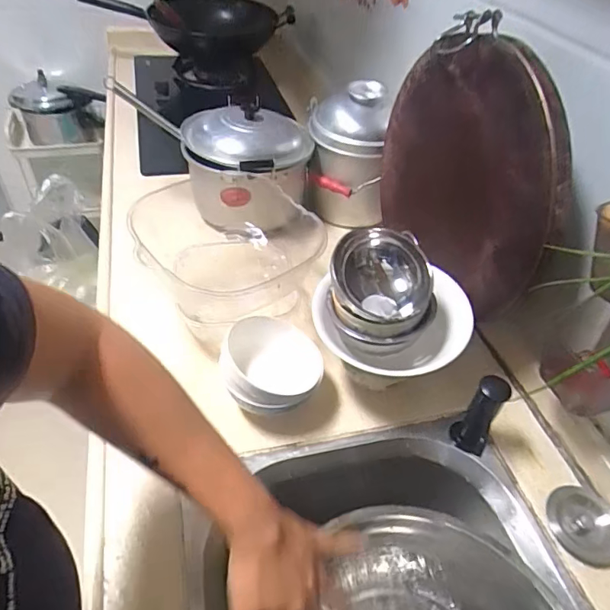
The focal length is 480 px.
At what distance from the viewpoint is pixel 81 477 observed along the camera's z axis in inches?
19.55

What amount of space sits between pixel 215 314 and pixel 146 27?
153.3 cm

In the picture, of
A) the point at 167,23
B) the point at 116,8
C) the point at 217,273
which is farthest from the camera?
the point at 116,8

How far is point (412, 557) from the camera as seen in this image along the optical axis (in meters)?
0.53

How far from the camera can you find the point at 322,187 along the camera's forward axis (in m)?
0.94

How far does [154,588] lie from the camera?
47.8cm

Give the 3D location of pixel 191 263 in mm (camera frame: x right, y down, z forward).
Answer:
(-174, -64, 742)

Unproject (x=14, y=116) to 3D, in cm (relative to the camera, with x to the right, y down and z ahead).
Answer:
(-100.4, -65.3, 166.7)

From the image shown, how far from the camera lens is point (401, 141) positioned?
2.689 feet

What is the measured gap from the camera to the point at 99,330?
353 millimetres

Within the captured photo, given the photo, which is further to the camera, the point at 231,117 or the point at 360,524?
the point at 231,117

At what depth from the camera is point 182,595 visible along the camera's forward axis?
0.48 meters

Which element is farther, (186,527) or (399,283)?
(399,283)

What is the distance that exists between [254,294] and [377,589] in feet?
1.25

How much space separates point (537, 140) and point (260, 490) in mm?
446

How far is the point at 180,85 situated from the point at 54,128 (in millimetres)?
481

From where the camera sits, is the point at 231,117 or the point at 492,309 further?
the point at 231,117

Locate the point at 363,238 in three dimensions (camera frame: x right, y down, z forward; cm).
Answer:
(7.1, -8.1, 58.6)

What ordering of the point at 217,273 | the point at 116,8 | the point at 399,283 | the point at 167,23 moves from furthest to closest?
the point at 116,8 > the point at 167,23 > the point at 217,273 > the point at 399,283

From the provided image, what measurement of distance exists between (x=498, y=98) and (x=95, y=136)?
5.187 ft

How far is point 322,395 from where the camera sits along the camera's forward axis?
2.072 feet

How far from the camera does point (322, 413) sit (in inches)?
24.70

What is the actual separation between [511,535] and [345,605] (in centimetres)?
21.7
